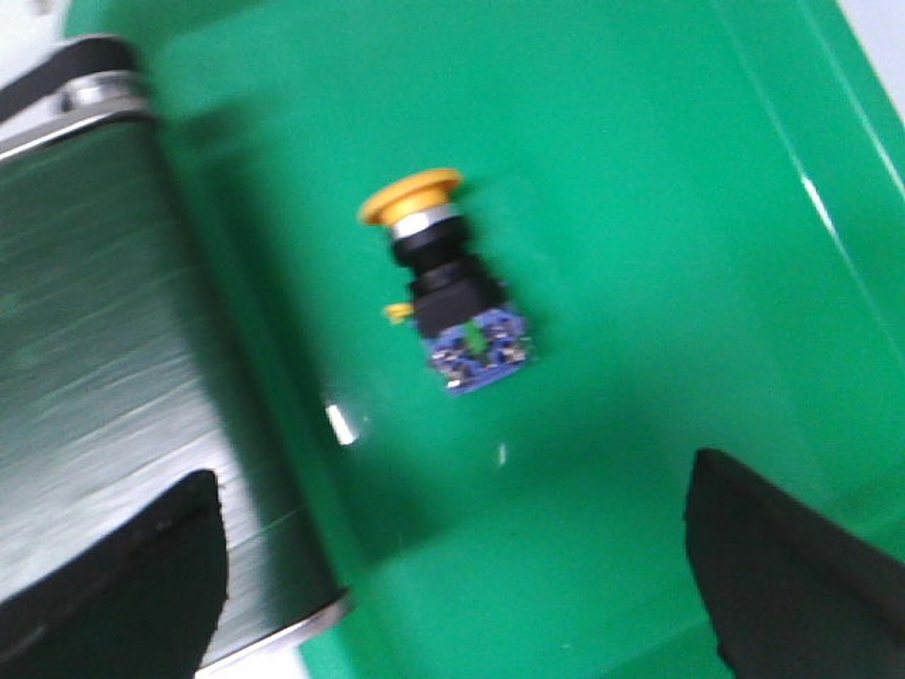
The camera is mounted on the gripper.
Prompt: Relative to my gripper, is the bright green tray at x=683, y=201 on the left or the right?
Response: The bright green tray? right.

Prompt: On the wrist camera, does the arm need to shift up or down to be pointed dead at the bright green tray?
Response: Needs to go up.

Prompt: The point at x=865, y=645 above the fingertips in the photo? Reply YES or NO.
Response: NO.

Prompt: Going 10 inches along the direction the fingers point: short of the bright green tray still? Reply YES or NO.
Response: NO

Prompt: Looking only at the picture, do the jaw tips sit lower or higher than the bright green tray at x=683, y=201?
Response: The jaw tips are lower in the picture.

